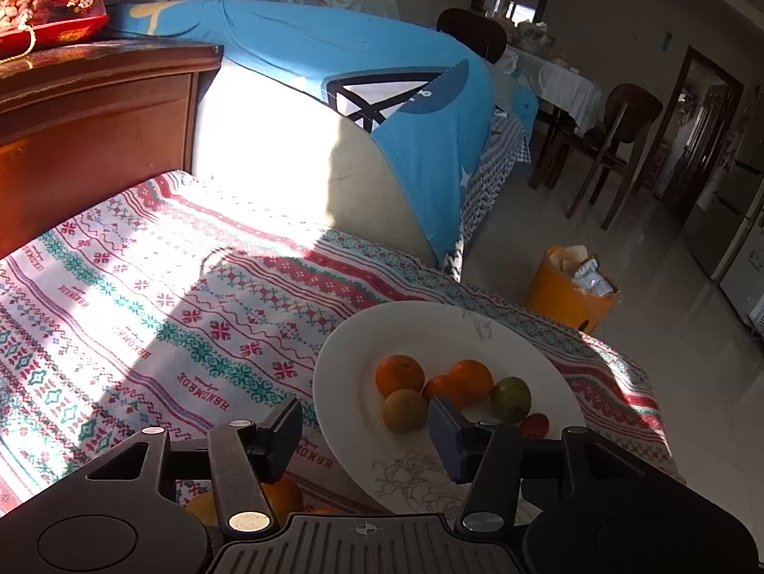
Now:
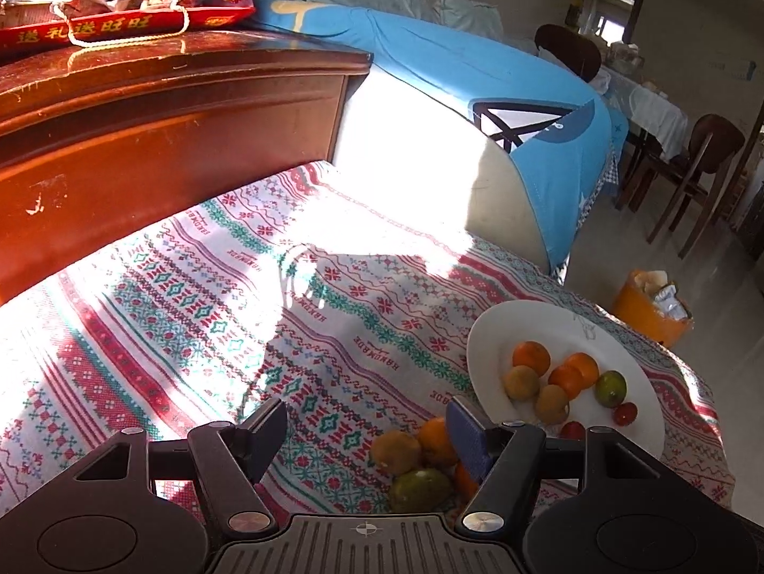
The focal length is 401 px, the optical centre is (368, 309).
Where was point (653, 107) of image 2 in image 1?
[563, 82]
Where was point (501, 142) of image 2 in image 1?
[360, 121]
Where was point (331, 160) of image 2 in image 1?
[188, 168]
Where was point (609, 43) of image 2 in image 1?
[515, 23]
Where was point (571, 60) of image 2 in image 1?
[473, 41]
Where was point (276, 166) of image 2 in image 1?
[126, 182]
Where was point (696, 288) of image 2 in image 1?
[624, 257]
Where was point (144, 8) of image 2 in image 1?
out of view
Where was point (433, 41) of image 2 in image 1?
[281, 21]
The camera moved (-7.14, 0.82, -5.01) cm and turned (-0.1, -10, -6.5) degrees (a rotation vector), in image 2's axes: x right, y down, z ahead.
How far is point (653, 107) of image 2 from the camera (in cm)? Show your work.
In image 1: (563, 82)
Lens distortion: too large to triangulate
Estimated depth: about 167.0 cm
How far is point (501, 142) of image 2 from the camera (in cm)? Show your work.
In image 1: (360, 121)
Lens distortion: too large to triangulate
Estimated depth: about 39.3 cm
